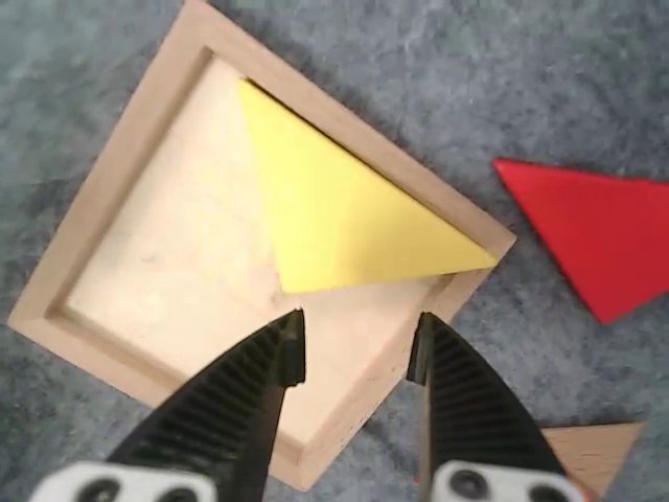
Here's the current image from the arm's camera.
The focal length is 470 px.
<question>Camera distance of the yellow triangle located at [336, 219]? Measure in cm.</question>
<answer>approx. 15 centimeters</answer>
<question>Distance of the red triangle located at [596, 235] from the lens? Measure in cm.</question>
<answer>approx. 16 centimeters</answer>
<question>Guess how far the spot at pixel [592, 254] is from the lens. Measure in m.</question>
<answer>approx. 0.16 meters</answer>
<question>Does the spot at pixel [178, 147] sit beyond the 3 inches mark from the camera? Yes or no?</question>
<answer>yes</answer>
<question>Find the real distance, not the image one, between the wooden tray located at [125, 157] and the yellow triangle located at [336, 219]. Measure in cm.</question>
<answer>approx. 7 centimeters</answer>
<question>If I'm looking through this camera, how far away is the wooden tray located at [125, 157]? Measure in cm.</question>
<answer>approx. 15 centimeters</answer>
